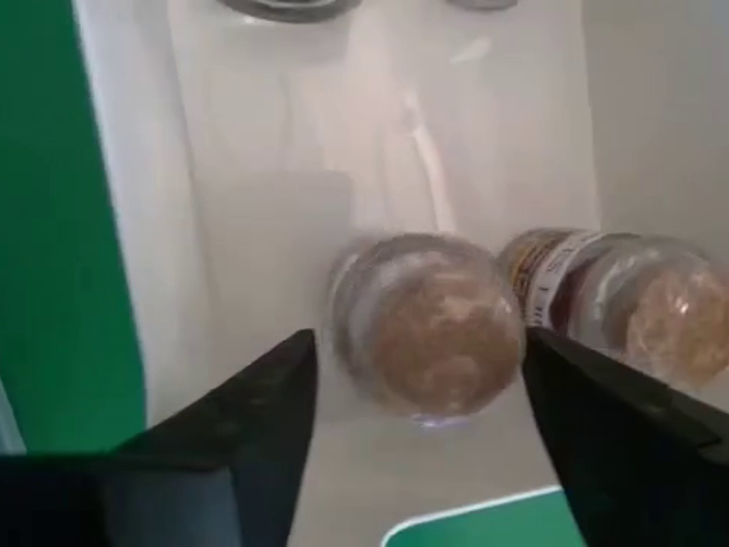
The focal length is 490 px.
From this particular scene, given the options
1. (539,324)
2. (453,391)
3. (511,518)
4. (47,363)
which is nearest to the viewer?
(453,391)

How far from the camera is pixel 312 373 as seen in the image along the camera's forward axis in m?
0.095

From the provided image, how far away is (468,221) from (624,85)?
60 mm

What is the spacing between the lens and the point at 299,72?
142mm

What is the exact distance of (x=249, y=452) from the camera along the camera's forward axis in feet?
0.208

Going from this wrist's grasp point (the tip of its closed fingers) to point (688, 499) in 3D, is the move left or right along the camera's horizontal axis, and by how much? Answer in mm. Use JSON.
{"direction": "right", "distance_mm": 27}

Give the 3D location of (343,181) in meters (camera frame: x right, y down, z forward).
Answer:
(-0.006, -0.027, 0.147)

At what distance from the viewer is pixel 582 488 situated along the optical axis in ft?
0.270

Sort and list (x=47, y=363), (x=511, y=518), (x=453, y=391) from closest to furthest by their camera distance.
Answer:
(x=453, y=391)
(x=47, y=363)
(x=511, y=518)

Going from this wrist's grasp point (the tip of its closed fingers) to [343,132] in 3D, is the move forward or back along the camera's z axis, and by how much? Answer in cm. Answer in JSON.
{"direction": "forward", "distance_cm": 3.6}

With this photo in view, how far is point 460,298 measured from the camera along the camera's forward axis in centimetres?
9.4

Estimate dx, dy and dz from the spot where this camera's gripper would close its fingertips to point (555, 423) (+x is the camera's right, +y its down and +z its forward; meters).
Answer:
(0.024, 0.010, -0.018)

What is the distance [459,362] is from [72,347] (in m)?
0.116

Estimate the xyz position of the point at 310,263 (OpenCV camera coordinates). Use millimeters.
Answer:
(-16, -3, 148)

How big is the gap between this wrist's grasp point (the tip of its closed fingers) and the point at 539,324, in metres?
0.036

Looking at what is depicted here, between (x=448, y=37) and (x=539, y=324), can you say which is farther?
(x=448, y=37)

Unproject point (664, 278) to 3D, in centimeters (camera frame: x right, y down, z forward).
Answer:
(6.3, 0.1, 10.2)

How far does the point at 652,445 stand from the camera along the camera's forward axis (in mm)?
64

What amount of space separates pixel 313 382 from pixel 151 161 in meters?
0.084

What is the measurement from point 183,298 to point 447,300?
85 mm

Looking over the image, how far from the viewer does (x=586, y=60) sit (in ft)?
0.502

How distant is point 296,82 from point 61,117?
6.7 centimetres

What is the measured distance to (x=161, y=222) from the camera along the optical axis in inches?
5.55

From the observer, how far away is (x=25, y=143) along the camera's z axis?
5.40 inches

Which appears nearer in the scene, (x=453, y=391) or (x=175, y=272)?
(x=453, y=391)

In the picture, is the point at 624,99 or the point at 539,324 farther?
the point at 624,99

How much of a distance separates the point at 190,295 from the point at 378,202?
62 millimetres
